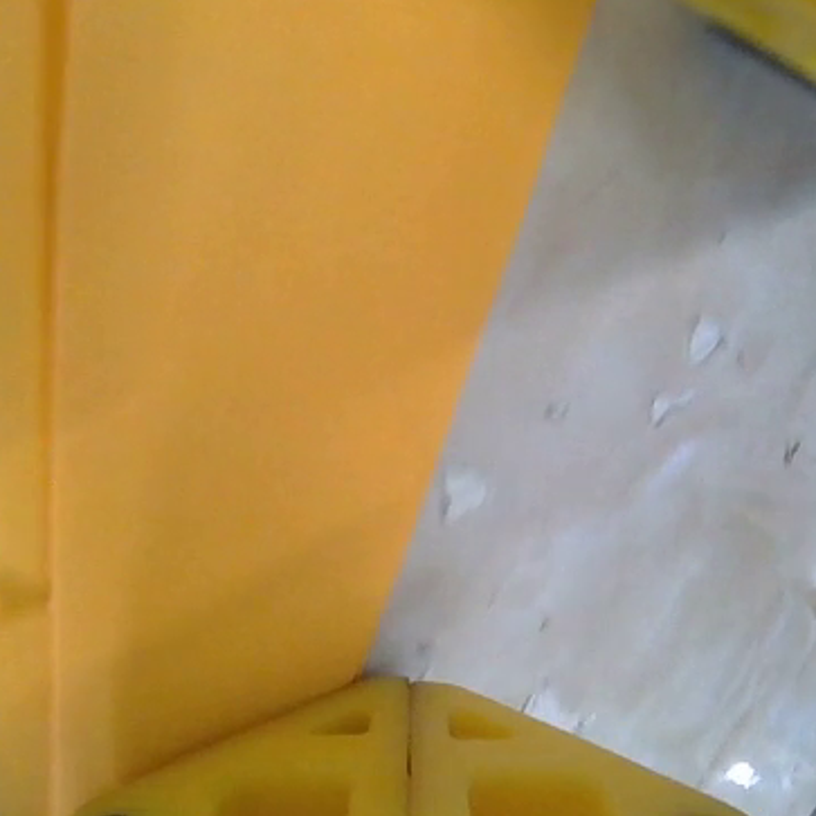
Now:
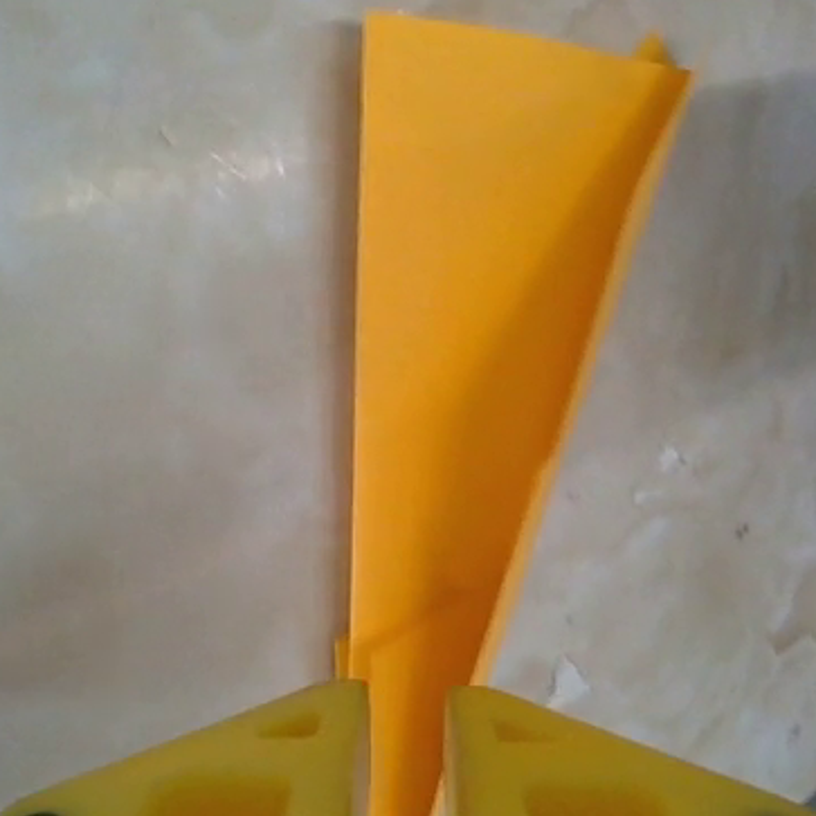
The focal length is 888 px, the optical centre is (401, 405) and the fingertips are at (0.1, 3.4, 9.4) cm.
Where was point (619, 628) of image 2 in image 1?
[622, 621]
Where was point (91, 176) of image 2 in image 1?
out of view
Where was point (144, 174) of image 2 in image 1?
out of view
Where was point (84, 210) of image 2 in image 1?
out of view
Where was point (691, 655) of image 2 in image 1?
[716, 642]
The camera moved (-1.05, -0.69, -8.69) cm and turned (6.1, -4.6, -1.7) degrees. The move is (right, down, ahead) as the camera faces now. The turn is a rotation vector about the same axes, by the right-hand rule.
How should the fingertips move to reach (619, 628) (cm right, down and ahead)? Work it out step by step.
Match in image 1: (622, 621)
Lens distortion: small
With the camera's turn undone = (622, 621) rotated by (-6.1, 4.6, 1.7) degrees = (700, 739)
Shift in y = 739 − 628 = 111 px
Pixels from centre = 739 − 405 = 334 px
Depth = (focal length × move down − pixels from centre × move ahead) / shift = (888 × (-0.69) − 334 × (-8.69)) / 111 = (-612.72 − (-2902.46)) / 111 = 2289.74 / 111 = 20.6 cm
Right of the camera = (x − centre x) × depth / focal length = (619 − 401) × 20.6 / 888 = 5.1 cm
Down from the camera = (y − centre y) × depth / focal length = (628 − 405) × 20.6 / 888 = 5.2 cm
From the fingertips = (right, down, depth) − fingertips = (5.1, 5.2, 20.6) − (0.1, 3.4, 9.4) = (5.0, 1.8, 11.2) cm
Between the fingers? no
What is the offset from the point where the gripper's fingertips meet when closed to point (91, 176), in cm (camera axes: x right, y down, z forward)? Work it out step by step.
Match in image 1: out of view, so can't triangulate
Estimated depth ≈ 11.6 cm
Right of the camera = (x − centre x) × depth / focal length = (91 − 401) × 11.6 / 888 = -4.0 cm
Down from the camera = (y − centre y) × depth / focal length = (176 − 405) × 11.6 / 888 = -3.0 cm
From the fingertips = (right, down, depth) − fingertips = (-4.0, -3.0, 11.6) − (0.1, 3.4, 9.4) = (-4.1, -6.4, 2.2) cm
Between the fingers? no
